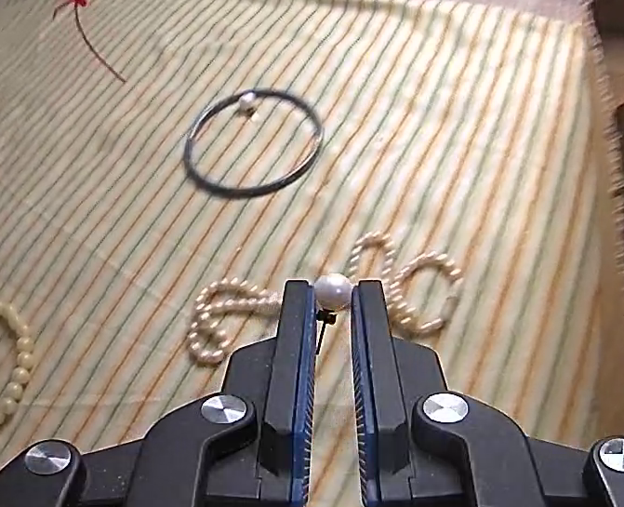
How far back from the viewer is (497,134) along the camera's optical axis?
0.261 metres

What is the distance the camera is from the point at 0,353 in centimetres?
23.7

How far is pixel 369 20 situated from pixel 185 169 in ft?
0.470

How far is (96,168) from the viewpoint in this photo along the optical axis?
0.945 ft

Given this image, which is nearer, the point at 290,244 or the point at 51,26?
the point at 290,244

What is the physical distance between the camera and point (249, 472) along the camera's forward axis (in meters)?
0.077

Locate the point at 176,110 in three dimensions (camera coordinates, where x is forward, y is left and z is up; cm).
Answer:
(30.3, 7.6, 7.7)

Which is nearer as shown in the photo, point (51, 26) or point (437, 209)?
point (437, 209)

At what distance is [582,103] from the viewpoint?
0.863 feet

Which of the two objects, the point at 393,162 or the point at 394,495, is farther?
the point at 393,162

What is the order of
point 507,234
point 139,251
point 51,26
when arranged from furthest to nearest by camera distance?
1. point 51,26
2. point 139,251
3. point 507,234

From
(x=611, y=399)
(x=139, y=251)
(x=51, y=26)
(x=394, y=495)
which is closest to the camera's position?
(x=394, y=495)

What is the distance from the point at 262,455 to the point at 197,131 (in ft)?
0.772

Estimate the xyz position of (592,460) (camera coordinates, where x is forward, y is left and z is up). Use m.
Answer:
(0.071, -0.039, -0.031)

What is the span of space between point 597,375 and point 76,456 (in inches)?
7.23

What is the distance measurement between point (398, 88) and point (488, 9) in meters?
0.084

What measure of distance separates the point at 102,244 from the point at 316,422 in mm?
132

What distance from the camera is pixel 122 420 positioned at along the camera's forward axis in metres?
0.214

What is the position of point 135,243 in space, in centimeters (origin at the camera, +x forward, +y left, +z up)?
(25.9, 8.2, 0.3)

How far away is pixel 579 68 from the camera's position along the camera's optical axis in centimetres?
27.6

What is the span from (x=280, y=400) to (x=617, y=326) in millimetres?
122

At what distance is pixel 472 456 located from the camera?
7.3 cm

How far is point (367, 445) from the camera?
81 millimetres
